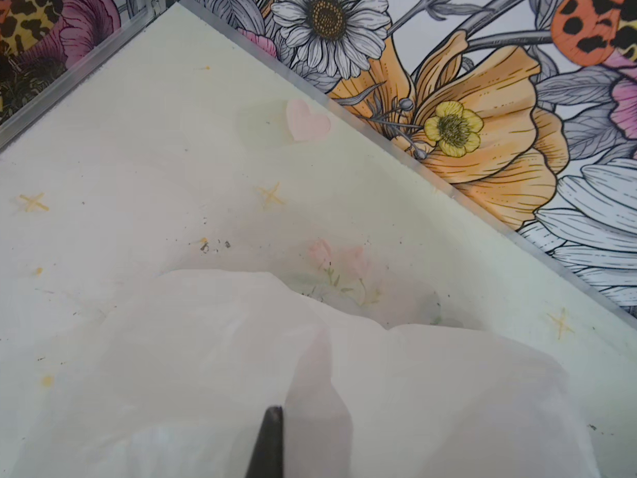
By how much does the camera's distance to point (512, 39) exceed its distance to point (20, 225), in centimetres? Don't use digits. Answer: Four centimetres
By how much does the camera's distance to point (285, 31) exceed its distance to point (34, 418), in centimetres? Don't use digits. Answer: Fifteen centimetres
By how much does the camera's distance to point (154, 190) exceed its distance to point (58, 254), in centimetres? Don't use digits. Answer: Four centimetres
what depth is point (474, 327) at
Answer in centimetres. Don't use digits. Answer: Thirty-six centimetres
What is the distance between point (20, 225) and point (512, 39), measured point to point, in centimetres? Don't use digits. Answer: Forty-one centimetres
